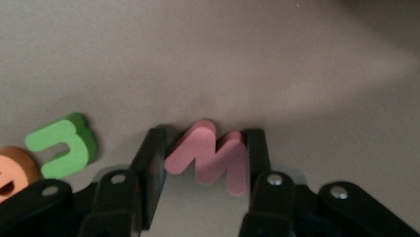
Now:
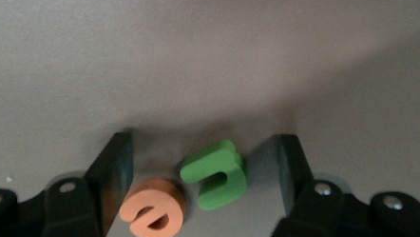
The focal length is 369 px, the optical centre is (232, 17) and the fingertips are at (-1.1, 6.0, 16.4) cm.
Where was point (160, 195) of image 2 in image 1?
[7, 162]
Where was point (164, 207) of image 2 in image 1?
[11, 173]
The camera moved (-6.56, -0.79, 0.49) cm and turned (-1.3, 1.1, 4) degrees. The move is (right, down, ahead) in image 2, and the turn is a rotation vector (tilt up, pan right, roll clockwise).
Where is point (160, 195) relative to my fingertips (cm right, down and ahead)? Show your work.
In image 1: (7, 162)
Lens distortion: small
Corrected for the turn = (7, 162) rotated by (1.3, -1.1, -4) degrees = (10, 170)
Parallax in x = 10 - 160 = -150 px
Pixels from centre = 10 - 232 = -222 px
Depth = (focal length * move right - pixels from centre * move ahead) / parallax = (369 * (-6.56) - (-222) * 0.49) / (-150) = (-2420.64 - (-108.78)) / (-150) = -2311.86 / (-150) = 15.4 cm
Right of the camera = (x - centre x) * depth / focal length = (160 - 232) * 15.4 / 369 = -3.0 cm
Down from the camera = (y - centre y) * depth / focal length = (195 - 17) * 15.4 / 369 = 7.4 cm
From the fingertips = (right, down, depth) - fingertips = (-3.0, 7.4, 15.4) - (-1.1, 6.0, 16.4) = (-1.9, 1.4, -1.0) cm
Between the fingers? maybe
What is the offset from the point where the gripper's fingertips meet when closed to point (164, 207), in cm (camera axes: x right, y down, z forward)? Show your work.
In image 1: (11, 173)
Lens distortion: small
Corrected for the turn = (11, 173) rotated by (1.3, -1.1, -4) degrees = (15, 180)
Parallax in x = 15 - 164 = -149 px
Pixels from centre = 15 - 232 = -217 px
Depth = (focal length * move right - pixels from centre * move ahead) / parallax = (369 * (-6.56) - (-217) * 0.49) / (-149) = (-2420.64 - (-106.33)) / (-149) = -2314.31 / (-149) = 15.5 cm
Right of the camera = (x - centre x) * depth / focal length = (164 - 232) * 15.5 / 369 = -2.9 cm
Down from the camera = (y - centre y) * depth / focal length = (207 - 17) * 15.5 / 369 = 8.0 cm
From the fingertips = (right, down, depth) - fingertips = (-2.9, 8.0, 15.5) - (-1.1, 6.0, 16.4) = (-1.8, 2.0, -0.9) cm
Between the fingers? no
